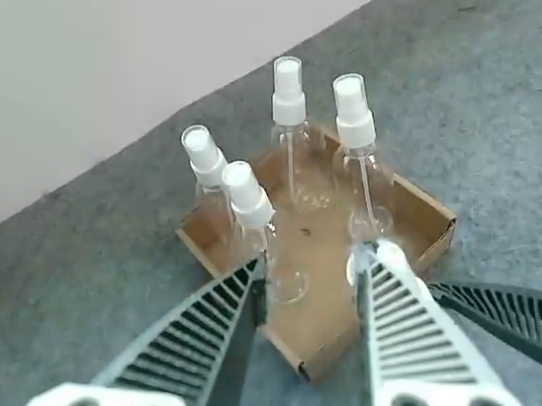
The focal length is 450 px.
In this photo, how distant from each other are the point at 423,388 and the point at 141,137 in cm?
46.5

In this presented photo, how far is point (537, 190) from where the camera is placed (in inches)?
13.90

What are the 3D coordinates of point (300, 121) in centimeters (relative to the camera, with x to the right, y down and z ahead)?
(2.0, -5.7, 30.8)

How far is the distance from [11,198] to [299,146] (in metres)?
0.32

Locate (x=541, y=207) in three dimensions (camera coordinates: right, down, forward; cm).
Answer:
(21.0, 0.4, 34.4)

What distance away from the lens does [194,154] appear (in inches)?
10.88

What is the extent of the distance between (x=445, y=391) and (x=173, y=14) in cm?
43.5

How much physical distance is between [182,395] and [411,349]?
0.05 metres

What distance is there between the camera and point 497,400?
73 millimetres

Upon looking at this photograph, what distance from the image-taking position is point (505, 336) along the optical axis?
0.531ft

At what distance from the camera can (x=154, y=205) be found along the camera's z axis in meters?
0.44

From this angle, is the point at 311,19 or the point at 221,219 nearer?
the point at 221,219

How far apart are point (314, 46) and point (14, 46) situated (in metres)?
0.30

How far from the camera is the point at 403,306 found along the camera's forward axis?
0.337 ft

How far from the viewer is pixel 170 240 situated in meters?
0.41

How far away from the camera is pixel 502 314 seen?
16.2cm

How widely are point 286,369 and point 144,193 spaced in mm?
229

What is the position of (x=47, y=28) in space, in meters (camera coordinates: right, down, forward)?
(-0.191, -0.150, 0.386)

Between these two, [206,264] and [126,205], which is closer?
[206,264]

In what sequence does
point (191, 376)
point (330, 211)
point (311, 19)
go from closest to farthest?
1. point (191, 376)
2. point (330, 211)
3. point (311, 19)

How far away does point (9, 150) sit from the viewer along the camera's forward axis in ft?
1.43

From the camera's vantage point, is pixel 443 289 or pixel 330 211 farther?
pixel 330 211

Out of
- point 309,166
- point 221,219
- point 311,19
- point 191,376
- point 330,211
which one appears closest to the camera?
point 191,376
